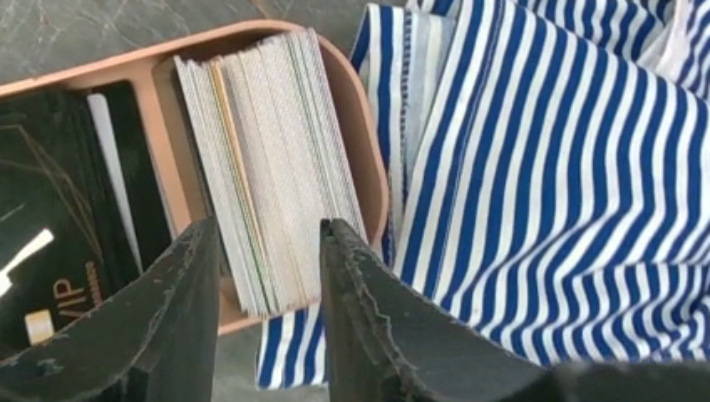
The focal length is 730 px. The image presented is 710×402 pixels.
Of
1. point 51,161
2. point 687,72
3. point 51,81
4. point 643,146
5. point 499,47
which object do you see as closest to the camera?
point 51,81

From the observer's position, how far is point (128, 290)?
0.100 m

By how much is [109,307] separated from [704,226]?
0.265 meters

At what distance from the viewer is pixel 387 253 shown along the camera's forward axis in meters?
0.280

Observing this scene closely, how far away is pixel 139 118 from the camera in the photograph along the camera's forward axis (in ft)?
0.880

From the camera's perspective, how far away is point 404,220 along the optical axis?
28.0cm

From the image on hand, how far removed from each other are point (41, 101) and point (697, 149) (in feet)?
0.847

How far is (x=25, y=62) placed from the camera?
0.257 metres

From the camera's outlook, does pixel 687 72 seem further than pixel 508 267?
Yes

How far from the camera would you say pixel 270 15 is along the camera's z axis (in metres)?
0.286

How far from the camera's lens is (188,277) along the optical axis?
106 mm

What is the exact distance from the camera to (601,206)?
0.945 feet

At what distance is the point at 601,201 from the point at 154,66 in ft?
0.584

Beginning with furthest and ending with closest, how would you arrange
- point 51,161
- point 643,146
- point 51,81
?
point 643,146 → point 51,161 → point 51,81

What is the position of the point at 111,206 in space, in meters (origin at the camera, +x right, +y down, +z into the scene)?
(-0.092, 0.002, 0.264)

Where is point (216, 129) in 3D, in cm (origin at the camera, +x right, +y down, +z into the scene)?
(-4.4, -2.3, 22.5)

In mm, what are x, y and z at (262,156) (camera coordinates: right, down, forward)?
(-30, -14, 232)

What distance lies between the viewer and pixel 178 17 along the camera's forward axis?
274mm

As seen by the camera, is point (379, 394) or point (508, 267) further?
point (508, 267)

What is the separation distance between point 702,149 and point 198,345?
10.44 inches

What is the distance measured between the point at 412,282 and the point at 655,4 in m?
0.180

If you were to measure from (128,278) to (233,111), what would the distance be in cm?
8.7
